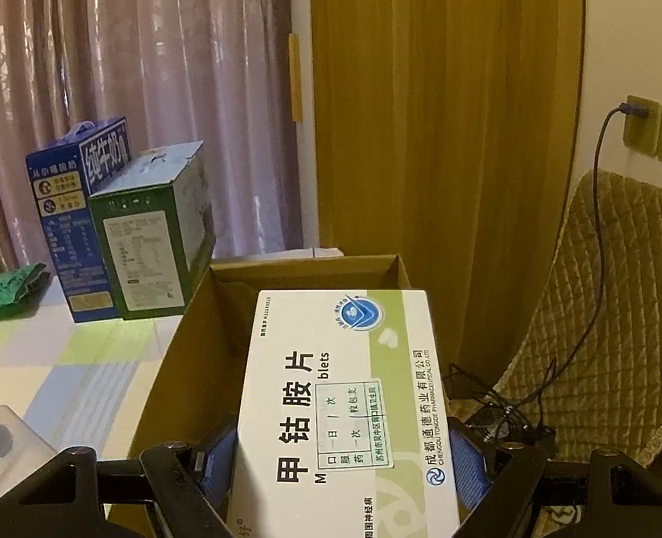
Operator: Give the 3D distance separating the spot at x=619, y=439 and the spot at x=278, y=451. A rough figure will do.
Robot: 64 centimeters
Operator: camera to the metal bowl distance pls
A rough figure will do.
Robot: This photo doesn't show any metal bowl.
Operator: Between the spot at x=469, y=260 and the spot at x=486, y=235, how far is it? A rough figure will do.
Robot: 6 centimeters
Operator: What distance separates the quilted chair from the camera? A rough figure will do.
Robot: 54 centimeters
